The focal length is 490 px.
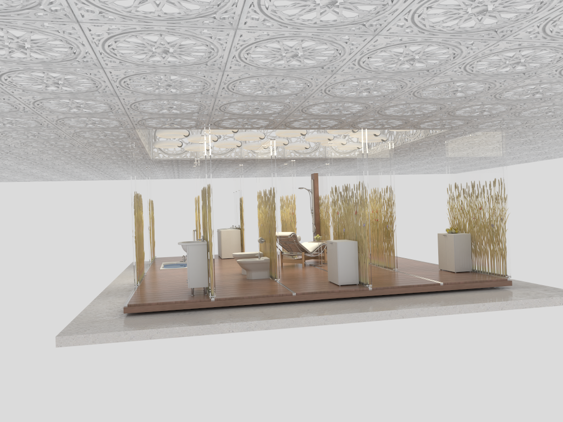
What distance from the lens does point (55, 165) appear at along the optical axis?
542 inches

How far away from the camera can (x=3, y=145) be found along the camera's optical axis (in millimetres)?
9930

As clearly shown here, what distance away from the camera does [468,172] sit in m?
9.29

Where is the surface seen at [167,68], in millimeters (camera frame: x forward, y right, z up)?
(5059, -1184, 1480)

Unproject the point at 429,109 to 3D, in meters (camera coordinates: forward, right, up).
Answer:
(7.67, 2.32, 1.60)

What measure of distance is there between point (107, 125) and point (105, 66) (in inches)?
134

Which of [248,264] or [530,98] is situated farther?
[248,264]

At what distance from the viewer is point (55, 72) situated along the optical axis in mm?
5086

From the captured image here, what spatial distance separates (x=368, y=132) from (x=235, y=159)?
14.0 ft

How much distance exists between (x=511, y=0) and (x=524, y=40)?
41.8 inches

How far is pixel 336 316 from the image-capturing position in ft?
21.8

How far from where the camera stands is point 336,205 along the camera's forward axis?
920cm

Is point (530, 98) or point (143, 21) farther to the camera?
point (530, 98)

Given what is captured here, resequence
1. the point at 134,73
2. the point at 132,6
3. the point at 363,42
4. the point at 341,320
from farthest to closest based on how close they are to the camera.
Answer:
the point at 341,320, the point at 134,73, the point at 363,42, the point at 132,6

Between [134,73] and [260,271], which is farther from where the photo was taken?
[260,271]

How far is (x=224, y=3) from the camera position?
353 centimetres

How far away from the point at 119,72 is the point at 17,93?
1.62 metres

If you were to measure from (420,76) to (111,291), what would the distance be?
22.6ft

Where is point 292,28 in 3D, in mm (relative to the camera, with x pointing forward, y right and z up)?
(4082, 90, 1526)

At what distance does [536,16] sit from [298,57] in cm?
212

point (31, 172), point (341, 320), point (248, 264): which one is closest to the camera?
point (341, 320)

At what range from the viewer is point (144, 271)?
33.5 ft

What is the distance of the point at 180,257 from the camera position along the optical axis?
14.6m
